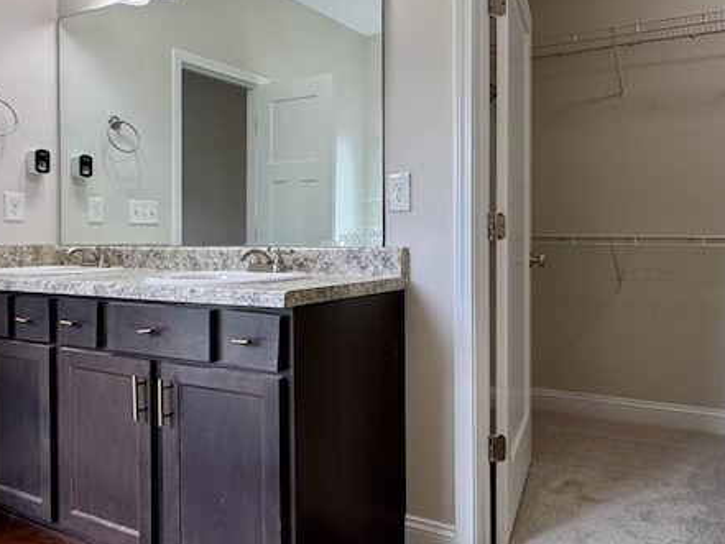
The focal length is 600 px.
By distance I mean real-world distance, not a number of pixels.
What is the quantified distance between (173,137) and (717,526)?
2.55 metres

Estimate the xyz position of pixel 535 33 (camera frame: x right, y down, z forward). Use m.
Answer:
(0.98, -1.35, 3.28)

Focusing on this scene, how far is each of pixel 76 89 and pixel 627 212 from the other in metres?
2.76

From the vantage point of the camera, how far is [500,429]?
1.90m

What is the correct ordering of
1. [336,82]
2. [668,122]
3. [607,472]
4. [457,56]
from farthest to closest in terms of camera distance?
[668,122]
[607,472]
[336,82]
[457,56]

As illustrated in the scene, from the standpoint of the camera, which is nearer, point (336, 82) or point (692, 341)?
point (336, 82)

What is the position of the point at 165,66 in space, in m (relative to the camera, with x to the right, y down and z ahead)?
(-0.82, -0.86, 2.59)

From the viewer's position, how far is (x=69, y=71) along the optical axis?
2.84 metres

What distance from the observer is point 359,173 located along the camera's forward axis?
2.00m

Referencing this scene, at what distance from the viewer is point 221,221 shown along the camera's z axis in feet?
7.92

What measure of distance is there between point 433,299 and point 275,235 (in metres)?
0.70

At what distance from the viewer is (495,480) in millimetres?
1880

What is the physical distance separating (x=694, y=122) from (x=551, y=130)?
75 centimetres

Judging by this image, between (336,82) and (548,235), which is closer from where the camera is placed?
(336,82)

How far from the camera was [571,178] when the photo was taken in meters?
3.26

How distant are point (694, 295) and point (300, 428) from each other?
237 centimetres

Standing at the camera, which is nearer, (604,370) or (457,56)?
(457,56)

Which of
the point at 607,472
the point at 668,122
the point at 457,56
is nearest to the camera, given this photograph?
the point at 457,56

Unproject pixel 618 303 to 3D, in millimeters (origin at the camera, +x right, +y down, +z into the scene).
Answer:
(1393, 169, 3146)

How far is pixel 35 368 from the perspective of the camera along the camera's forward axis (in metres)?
2.00

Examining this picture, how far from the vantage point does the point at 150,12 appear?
2.56 metres

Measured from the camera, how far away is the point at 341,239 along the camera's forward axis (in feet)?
6.70

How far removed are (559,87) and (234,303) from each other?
2.52m
